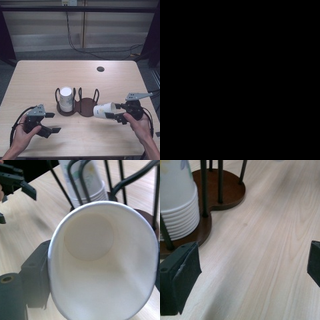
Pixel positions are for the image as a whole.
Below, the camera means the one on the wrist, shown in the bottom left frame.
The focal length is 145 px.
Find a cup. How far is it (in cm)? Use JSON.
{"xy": [101, 262], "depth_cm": 13.3}
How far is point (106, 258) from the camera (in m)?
0.135
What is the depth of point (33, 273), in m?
0.065
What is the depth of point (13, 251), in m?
0.311
